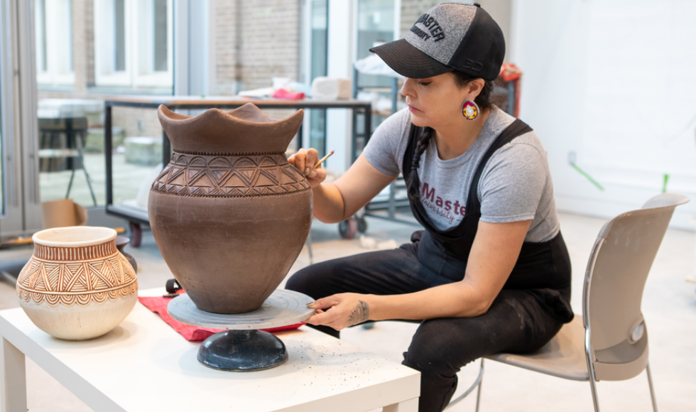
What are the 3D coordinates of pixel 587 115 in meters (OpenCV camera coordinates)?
(1.76, -0.66, 4.74)

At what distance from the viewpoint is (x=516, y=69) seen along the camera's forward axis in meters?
3.97

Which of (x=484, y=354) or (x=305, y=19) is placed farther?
(x=305, y=19)

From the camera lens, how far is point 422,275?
1.50 meters

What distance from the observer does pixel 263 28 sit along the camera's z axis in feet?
14.0

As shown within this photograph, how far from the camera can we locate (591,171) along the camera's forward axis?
4781mm

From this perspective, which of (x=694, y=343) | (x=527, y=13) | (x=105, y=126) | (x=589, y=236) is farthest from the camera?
(x=527, y=13)

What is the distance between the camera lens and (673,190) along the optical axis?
4.29 m

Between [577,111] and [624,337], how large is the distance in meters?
3.80

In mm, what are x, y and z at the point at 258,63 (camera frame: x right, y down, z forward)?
(-585, -935, 4246)

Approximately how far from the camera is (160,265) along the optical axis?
121 inches

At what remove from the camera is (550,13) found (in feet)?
16.0

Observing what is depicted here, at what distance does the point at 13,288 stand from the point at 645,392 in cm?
243

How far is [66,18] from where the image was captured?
3.35 m

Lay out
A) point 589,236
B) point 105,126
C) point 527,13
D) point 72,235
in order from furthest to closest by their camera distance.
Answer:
point 527,13 > point 589,236 > point 105,126 > point 72,235

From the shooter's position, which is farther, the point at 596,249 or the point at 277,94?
the point at 277,94

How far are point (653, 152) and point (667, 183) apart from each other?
0.77ft

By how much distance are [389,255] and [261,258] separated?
0.60 m

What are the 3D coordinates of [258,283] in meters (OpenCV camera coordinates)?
(-0.14, 0.13, 1.04)

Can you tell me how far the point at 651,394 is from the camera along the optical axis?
1.42 meters

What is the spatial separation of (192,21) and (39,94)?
1034 millimetres

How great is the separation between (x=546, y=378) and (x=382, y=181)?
900 mm

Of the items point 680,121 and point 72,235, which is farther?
point 680,121
